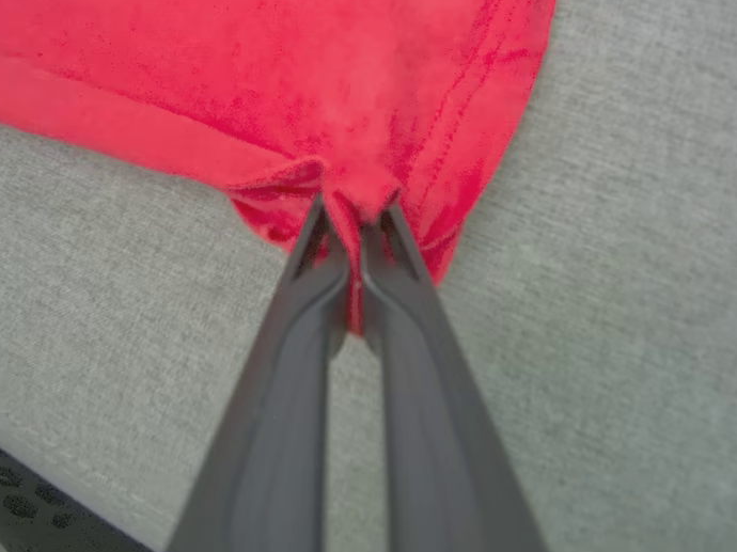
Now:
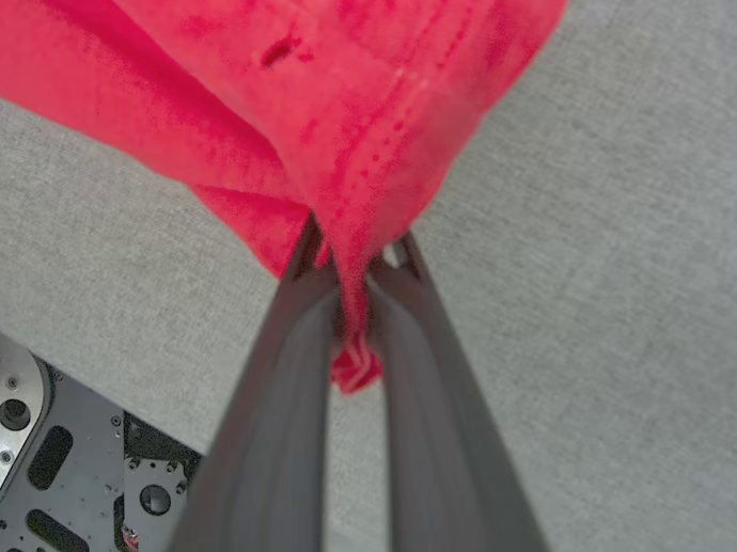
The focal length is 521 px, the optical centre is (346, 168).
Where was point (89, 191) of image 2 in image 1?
[163, 203]
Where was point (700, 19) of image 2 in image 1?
out of view
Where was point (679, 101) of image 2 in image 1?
out of view
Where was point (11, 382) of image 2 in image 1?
out of view
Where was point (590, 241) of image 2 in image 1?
out of view
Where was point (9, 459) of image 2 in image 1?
out of view
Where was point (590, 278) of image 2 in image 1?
out of view
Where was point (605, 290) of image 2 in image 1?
out of view
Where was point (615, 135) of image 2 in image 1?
out of view
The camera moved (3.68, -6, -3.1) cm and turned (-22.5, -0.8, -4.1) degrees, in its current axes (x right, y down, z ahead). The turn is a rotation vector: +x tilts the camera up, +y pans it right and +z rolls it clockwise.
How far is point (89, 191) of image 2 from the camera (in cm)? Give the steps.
Same point in image 1: (163, 203)
Lens distortion: small
Corrected for the turn = (163, 203) rotated by (22.5, 0.8, 4.1) degrees = (166, -22)
Disparity in y = -22 - 191 = -213 px
Pixels from centre = -22 - 168 = -190 px
Depth = (focal length × move down - pixels from centre × move ahead) / disparity = (521 × (-6) - (-190) × (-3.1)) / (-213) = (-3126 - 589) / (-213) = -3715 / (-213) = 17.4 cm
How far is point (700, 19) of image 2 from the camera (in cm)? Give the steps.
Same point in image 1: out of view, so can't triangulate
Depth by eye ≈ 14.6 cm
